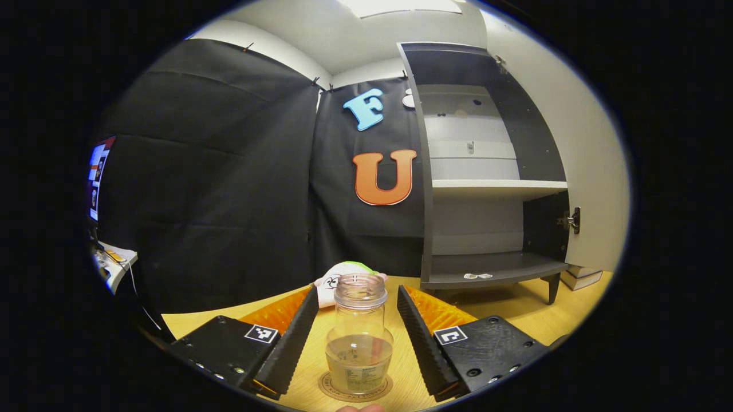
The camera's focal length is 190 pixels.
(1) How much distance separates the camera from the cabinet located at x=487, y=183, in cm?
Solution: 26.4
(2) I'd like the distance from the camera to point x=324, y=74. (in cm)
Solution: 112.8
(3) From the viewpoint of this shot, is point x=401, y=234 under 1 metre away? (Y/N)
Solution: Y
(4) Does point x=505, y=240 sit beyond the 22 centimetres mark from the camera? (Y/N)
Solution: Y
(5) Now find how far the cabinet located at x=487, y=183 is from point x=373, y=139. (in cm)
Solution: 67.5
